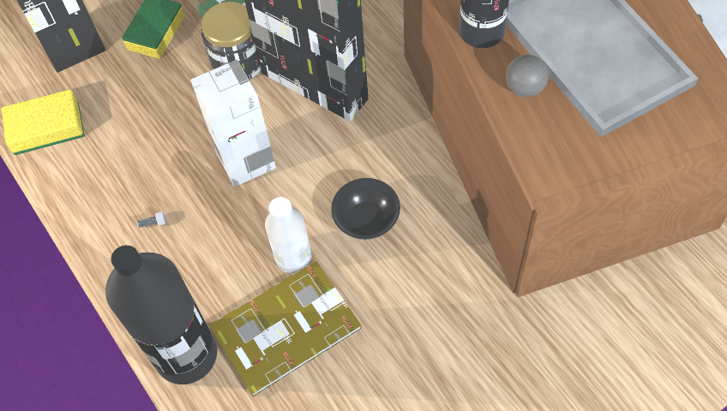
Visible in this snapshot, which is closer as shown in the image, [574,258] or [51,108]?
[574,258]

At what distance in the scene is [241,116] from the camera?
1297mm

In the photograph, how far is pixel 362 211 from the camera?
1.40m

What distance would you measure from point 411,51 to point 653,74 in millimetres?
415

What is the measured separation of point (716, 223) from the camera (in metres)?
1.33

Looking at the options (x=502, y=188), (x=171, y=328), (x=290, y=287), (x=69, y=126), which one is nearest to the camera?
(x=171, y=328)

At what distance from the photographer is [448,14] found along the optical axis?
125.3cm

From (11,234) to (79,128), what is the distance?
85.2 centimetres

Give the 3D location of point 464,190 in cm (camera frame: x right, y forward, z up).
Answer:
(15.0, 141.0, 2.2)

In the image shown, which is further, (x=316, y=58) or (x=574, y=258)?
(x=316, y=58)

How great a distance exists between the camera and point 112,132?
149.1cm

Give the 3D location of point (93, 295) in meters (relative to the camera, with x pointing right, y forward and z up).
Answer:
(-0.388, 1.357, -0.130)

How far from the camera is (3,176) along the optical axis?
7.497 ft

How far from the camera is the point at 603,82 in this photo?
1185 mm

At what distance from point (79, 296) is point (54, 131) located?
0.76 m

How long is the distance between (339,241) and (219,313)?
20.2cm

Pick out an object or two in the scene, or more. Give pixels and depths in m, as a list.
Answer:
- sponge (42, 122): 1.465 m

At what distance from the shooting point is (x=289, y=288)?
133.5 centimetres
